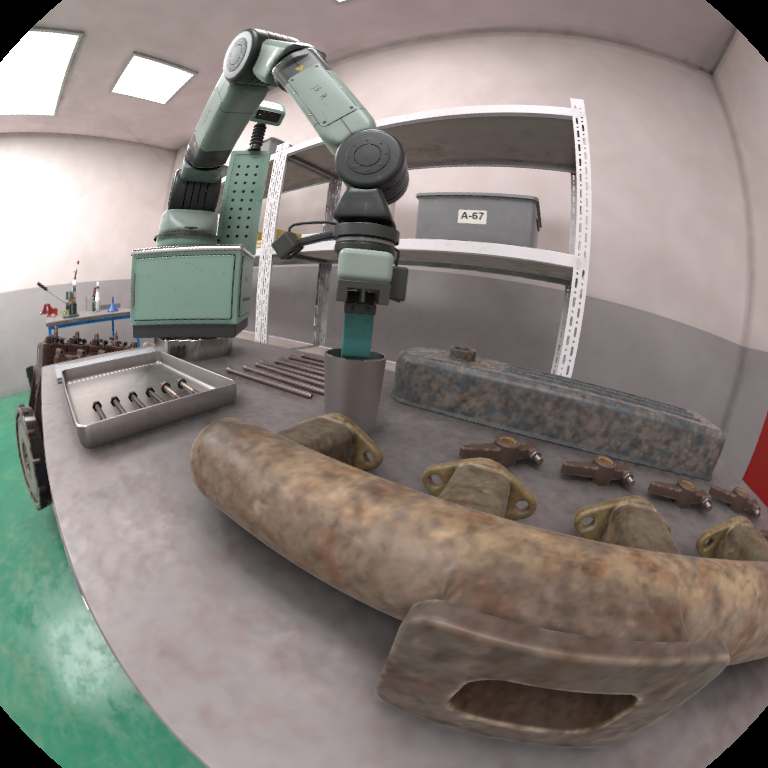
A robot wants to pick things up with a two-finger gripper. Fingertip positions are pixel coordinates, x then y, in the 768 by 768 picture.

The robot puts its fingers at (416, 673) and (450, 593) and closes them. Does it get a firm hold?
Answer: No

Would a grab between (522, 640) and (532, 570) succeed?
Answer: No

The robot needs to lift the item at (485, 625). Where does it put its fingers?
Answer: [[587, 710], [593, 620]]

